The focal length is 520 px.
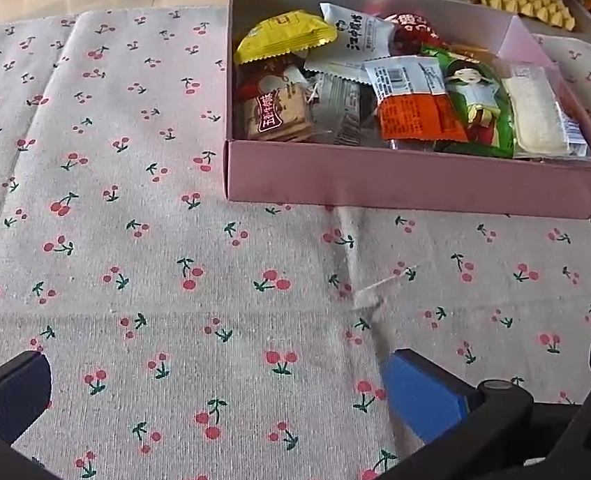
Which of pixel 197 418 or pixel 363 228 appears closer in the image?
pixel 197 418

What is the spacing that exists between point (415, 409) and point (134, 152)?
238 millimetres

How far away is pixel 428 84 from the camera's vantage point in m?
0.295

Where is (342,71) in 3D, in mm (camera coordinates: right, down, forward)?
(32, -105, 315)

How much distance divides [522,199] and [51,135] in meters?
0.298

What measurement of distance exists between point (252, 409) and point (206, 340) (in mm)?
39

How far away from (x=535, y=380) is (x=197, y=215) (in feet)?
0.651

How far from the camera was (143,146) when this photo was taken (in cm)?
30.2

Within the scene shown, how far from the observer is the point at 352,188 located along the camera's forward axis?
280mm

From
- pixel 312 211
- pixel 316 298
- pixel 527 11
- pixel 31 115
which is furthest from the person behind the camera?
pixel 527 11

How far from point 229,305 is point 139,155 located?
0.114 metres

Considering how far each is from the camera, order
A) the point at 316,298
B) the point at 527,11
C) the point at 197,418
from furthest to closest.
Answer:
1. the point at 527,11
2. the point at 316,298
3. the point at 197,418

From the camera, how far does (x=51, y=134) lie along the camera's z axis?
30.3cm

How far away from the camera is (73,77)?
340 mm

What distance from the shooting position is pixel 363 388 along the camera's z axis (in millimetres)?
226

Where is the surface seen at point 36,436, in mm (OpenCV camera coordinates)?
(-110, 87, 194)

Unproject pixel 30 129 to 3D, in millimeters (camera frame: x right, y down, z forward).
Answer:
(-173, -74, 306)

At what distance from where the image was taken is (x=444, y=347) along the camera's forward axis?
0.247 m

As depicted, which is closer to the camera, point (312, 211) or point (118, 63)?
point (312, 211)

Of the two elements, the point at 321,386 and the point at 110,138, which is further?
the point at 110,138

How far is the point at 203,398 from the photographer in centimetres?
21.7

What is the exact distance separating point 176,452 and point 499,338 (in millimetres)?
168

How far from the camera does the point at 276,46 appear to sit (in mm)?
298
